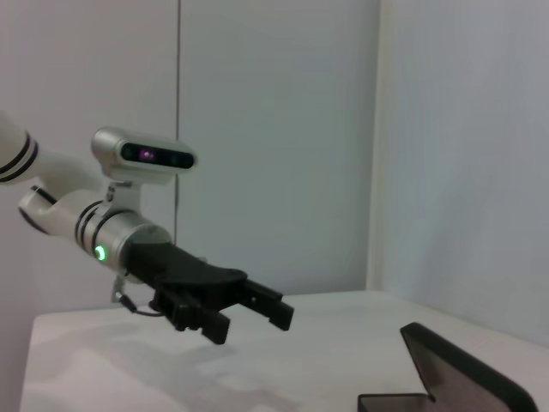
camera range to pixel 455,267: 785 mm
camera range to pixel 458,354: 352 mm
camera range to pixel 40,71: 701 mm
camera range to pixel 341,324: 737 mm
